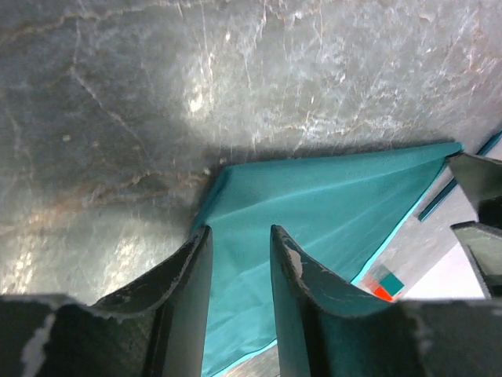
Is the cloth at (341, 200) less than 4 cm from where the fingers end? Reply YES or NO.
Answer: NO
